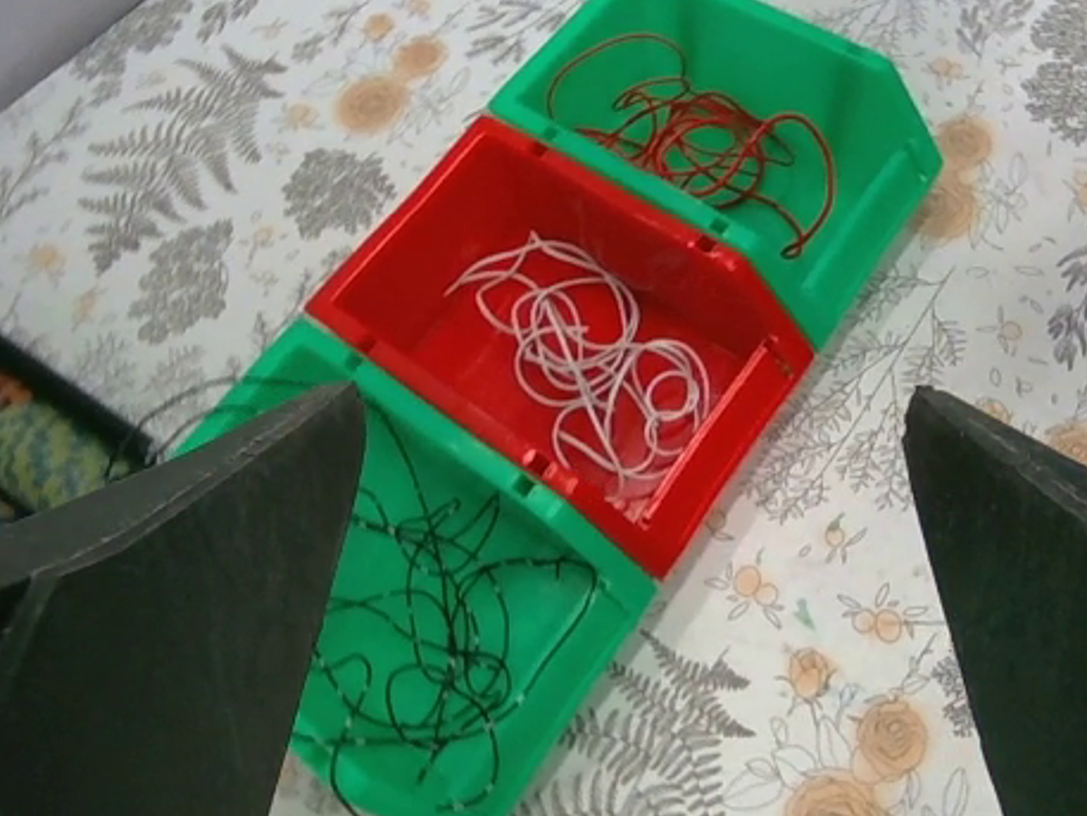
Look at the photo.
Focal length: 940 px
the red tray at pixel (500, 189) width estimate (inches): 4.7
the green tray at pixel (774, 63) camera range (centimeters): 45.3
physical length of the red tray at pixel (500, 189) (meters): 0.180
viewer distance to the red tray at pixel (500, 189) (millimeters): 437
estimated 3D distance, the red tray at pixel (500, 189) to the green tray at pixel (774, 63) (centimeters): 14.6
